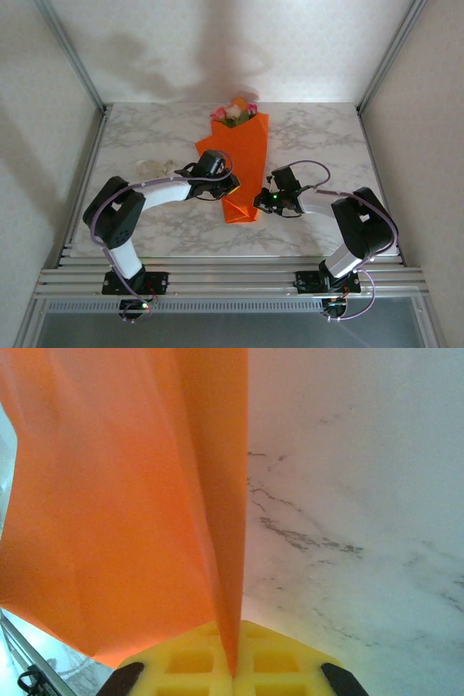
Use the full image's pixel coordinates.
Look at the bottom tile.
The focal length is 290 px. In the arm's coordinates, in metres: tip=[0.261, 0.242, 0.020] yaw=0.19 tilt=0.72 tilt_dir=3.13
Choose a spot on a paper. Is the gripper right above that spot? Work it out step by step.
Paper: at (131, 508)
Spot straight below the gripper: (250, 621)
Gap right in the picture ≈ -0.055 m
Gap up in the picture ≈ 0.034 m
Picture right, in the arm's axes = (cos(yaw), sin(yaw)) = (cos(0.19), sin(0.19)) = (0.982, 0.189)
Picture up, in the arm's axes = (-sin(yaw), cos(yaw)) = (-0.189, 0.982)
Move = gap right * picture right + gap up * picture up = -0.055 * (0.982, 0.189) + 0.034 * (-0.189, 0.982) = (-0.060, 0.023) m
Goal = tip + move = (0.261, 0.242) + (-0.060, 0.023) = (0.201, 0.265) m
Distance to move = sqrt((-0.060)^2 + 0.023^2) = 0.064 m
Lined up (within 0.02 m)? 0.064 >= 0.02, so no
